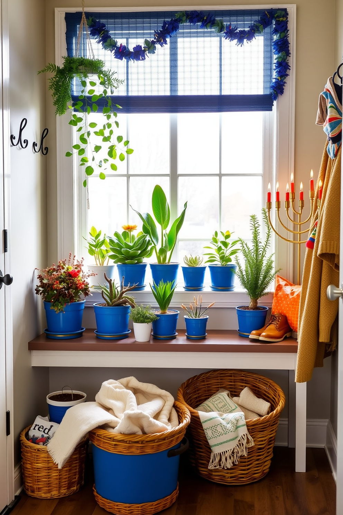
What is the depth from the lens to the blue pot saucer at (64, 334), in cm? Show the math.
Edges: (43, 332), (84, 330)
True size across the line of sight: about 22.6 cm
Size in pixels = sqrt((84 - 43)^2 + (332 - 330)^2) = 41 px
Focal length: about 470 px
Distance from the camera = focal length * true size / size in pixels = 470 * 22.6 / 41 = 259.1 cm
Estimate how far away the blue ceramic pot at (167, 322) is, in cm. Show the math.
Edges: (168, 309), (168, 339)
True size across the line of sight: about 16.3 cm
Size in pixels = 339 - 309 = 30 px
Distance from the camera = focal length * true size / size in pixels = 470 * 16.3 / 30 = 255.4 cm
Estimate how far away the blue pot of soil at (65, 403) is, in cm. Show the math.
Edges: (50, 421), (84, 392)
True size across the line of sight: about 22.9 cm
Size in pixels = sqrt((84 - 50)^2 + (421 - 392)^2) = 45 px
Distance from the camera = focal length * true size / size in pixels = 470 * 22.9 / 45 = 239.2 cm
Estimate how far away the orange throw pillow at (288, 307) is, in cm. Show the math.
Edges: (276, 274), (296, 331)
True size across the line of sight: about 33.2 cm
Size in pixels = sqrt((296 - 276)^2 + (331 - 274)^2) = 60 px
Distance from the camera = focal length * true size / size in pixels = 470 * 33.2 / 60 = 260.1 cm
